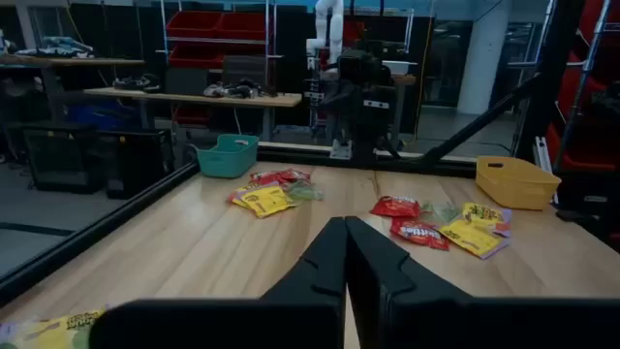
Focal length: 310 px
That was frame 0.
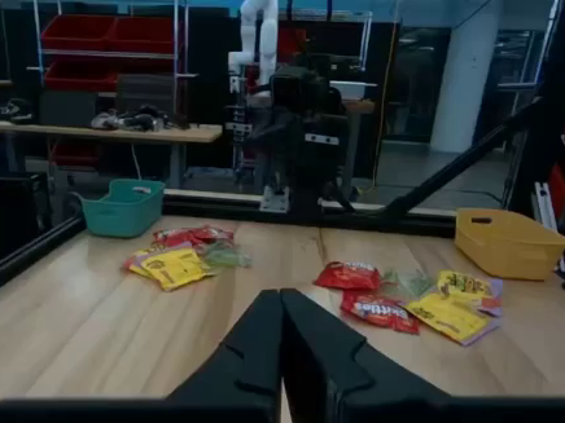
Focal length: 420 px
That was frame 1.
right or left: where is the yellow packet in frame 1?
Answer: right
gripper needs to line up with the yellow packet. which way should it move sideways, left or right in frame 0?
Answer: right
